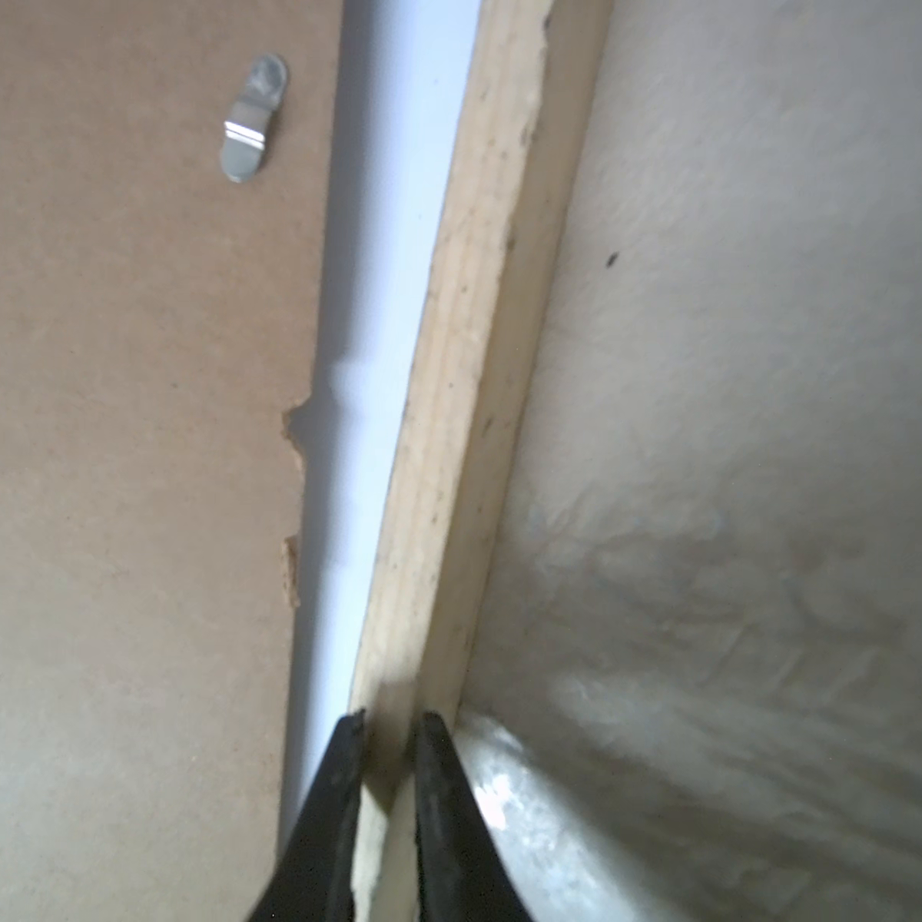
**Should the TCP slide left or right to align with the shiny metal clip at (253, 120)?**
left

**How far away along the pointing direction is the shiny metal clip at (253, 120) from the gripper fingertips? In inches, please.**
2.3 inches

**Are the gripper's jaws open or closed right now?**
Slightly open

**In the robot's wrist image, does the tool tip move up or down to aim at the shiny metal clip at (253, 120)?**
up

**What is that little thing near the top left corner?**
A small bent metal clip

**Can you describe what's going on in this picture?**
A dark two-fingered gripper reaches in from the bottom, over a long strip of pale wood that runs up through the picture. To the left are a white strip and a brown board with a chipped edge and a small piece of bent metal on it. To the right is a wrinkled, greyish-brown surface that looks shiny near the bottom.

